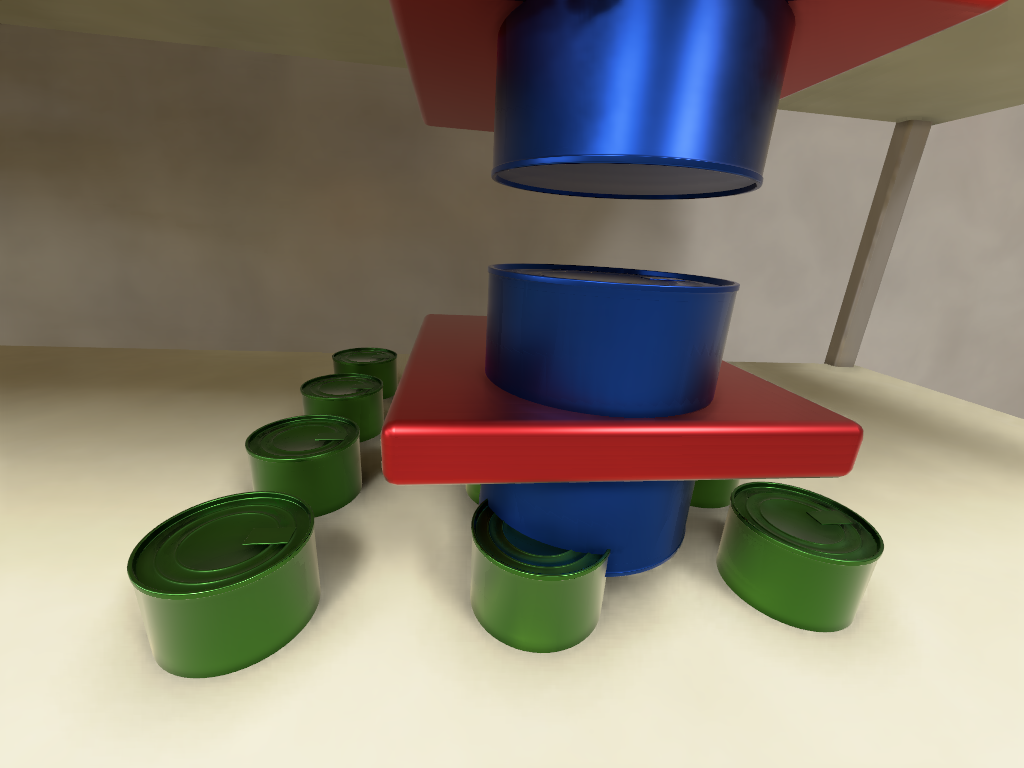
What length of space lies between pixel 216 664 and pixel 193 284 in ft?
4.58

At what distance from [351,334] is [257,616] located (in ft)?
4.11

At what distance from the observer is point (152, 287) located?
49.76 inches

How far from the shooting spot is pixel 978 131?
55.85 inches

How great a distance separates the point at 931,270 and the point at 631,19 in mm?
2052

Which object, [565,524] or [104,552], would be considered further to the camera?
[104,552]

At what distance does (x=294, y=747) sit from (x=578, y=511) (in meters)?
0.17

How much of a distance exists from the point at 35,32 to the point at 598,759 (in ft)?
5.92

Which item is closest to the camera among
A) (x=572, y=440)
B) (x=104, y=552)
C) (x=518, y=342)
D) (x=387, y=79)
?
(x=572, y=440)

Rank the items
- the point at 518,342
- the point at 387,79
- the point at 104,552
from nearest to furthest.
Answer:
the point at 518,342, the point at 104,552, the point at 387,79

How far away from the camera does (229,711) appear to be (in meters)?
0.20

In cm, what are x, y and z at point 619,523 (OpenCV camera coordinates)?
(6.1, 7.9, 24.3)

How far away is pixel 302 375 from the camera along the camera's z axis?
676 mm

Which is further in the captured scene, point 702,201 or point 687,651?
point 702,201

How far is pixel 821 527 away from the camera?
0.29 m

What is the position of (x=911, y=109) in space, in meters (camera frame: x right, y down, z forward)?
(0.681, -0.468, 0.730)

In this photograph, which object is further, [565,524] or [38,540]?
[38,540]

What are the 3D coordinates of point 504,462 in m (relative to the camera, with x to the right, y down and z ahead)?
(-0.004, 0.038, 0.209)

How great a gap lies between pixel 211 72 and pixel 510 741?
1.56 metres

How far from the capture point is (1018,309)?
5.455 feet

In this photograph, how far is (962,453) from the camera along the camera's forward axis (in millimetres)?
536

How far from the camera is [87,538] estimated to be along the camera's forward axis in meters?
0.31

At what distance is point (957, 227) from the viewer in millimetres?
1520
